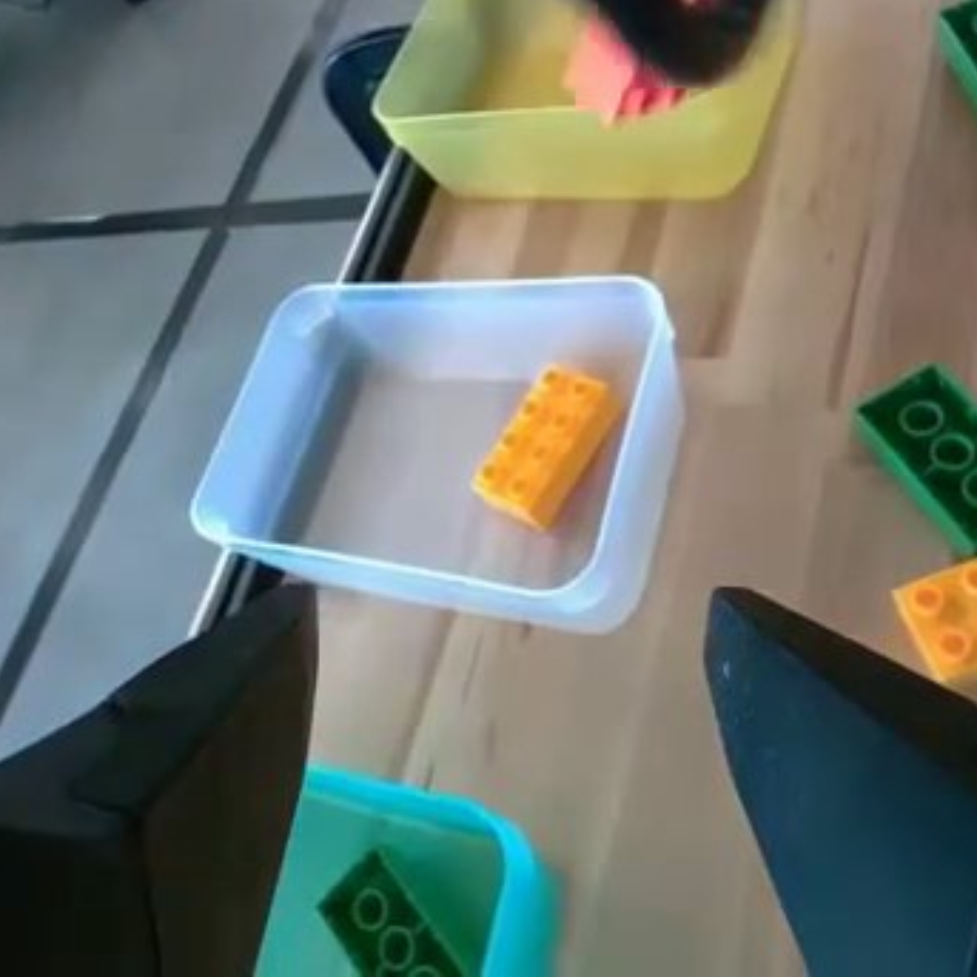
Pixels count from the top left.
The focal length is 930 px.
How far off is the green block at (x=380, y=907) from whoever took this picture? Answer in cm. 32.6 cm, roughly.
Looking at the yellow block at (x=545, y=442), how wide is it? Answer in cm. I'd say 3.8 cm.
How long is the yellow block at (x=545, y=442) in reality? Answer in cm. It measures roughly 6.7 cm.
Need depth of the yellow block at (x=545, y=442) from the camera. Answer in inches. 14.9 in.
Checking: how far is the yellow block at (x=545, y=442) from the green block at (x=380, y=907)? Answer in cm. Estimated: 18.6 cm.
